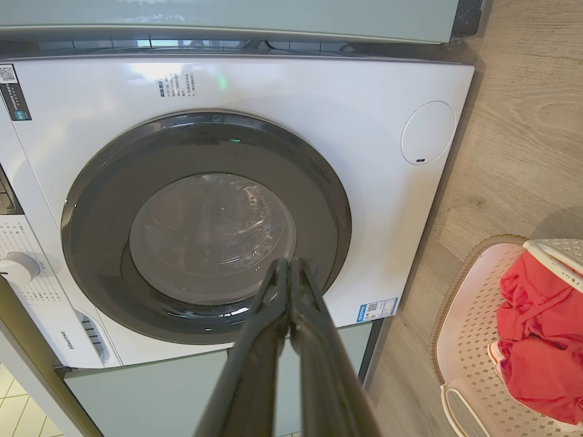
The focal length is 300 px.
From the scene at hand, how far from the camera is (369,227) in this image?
62.9cm

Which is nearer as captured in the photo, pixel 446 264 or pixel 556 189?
pixel 556 189

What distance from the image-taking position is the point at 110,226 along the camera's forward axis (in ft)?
1.58

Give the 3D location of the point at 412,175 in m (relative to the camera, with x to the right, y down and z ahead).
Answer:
(0.237, -0.086, 0.591)

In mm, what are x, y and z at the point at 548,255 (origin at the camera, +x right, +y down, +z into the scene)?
(274, 40, 316)

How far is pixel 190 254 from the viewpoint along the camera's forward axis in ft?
1.90

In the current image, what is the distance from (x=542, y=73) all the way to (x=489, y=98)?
0.310ft

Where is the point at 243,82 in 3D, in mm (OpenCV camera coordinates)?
(-71, -199, 434)

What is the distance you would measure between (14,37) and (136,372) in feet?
2.24

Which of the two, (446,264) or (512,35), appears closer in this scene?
(512,35)

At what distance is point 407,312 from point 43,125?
0.88 metres

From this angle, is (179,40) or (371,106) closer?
(179,40)

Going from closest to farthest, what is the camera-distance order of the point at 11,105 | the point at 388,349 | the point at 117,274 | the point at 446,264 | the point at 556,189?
the point at 11,105, the point at 556,189, the point at 117,274, the point at 446,264, the point at 388,349

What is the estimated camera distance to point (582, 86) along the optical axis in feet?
1.27

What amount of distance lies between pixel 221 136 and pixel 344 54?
236 millimetres

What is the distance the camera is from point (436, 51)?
517mm

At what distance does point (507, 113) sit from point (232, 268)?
1.890 ft

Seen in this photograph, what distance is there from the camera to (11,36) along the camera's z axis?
353mm

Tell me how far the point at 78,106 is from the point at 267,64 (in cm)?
27.1

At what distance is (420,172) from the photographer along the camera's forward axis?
0.59 metres

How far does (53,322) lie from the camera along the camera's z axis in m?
0.57

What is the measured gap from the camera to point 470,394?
461 mm

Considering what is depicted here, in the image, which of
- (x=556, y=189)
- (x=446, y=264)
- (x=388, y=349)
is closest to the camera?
(x=556, y=189)
